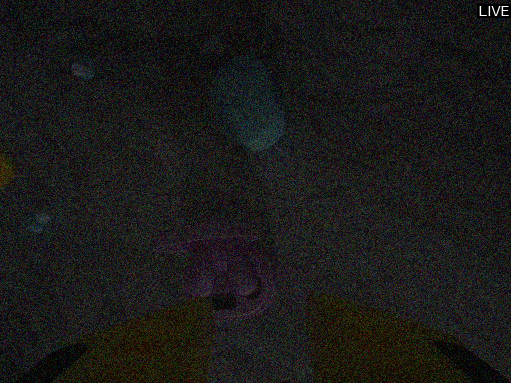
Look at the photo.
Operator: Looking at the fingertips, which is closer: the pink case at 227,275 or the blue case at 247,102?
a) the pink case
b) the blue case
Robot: a
